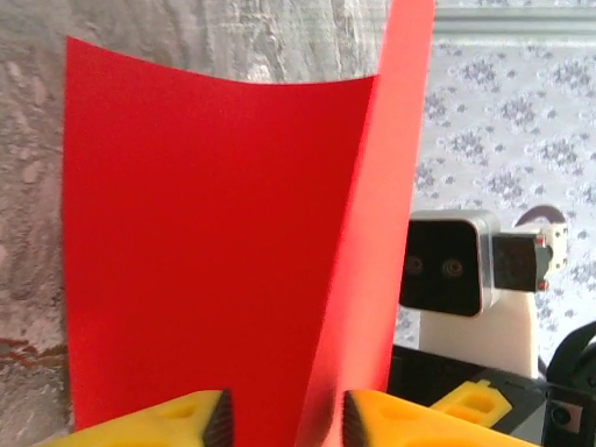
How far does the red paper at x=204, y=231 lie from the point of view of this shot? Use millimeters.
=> Somewhere near 112 mm.
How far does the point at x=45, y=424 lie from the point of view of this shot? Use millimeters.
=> Somewhere near 108 mm.
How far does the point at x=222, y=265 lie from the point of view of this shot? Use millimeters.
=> Somewhere near 111 mm.
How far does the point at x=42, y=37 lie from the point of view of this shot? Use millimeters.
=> Somewhere near 94 mm.
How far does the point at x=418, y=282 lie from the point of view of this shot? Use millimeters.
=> Somewhere near 199 mm.
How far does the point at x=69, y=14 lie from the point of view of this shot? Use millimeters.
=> Somewhere near 100 mm.
